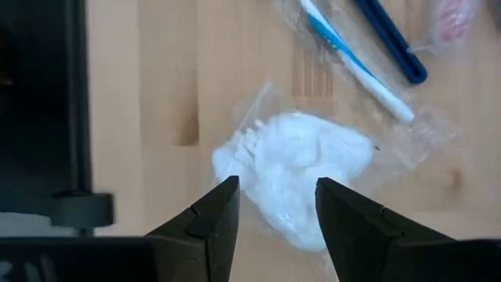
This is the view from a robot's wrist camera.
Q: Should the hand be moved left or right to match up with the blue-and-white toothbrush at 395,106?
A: right
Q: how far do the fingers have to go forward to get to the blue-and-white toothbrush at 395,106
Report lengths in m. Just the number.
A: 0.054
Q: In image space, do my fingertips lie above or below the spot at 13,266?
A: above
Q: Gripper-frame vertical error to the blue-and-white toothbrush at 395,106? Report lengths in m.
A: 0.023 up
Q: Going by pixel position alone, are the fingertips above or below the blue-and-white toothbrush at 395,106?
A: below
